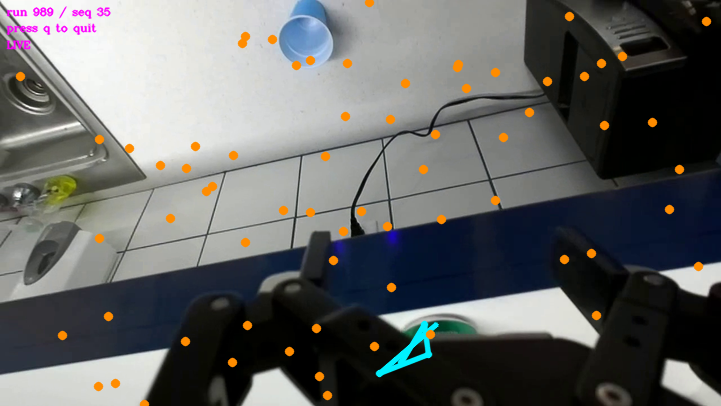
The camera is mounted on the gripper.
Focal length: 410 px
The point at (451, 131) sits 36.5 inches from the camera.
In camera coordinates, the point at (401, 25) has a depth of 30.6 inches.
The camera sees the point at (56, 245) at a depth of 32.0 inches.
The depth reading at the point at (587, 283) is 5.3 inches.
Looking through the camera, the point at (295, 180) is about 37.2 inches away.
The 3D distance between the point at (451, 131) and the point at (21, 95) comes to 40.3 inches.
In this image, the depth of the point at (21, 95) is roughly 39.0 inches.
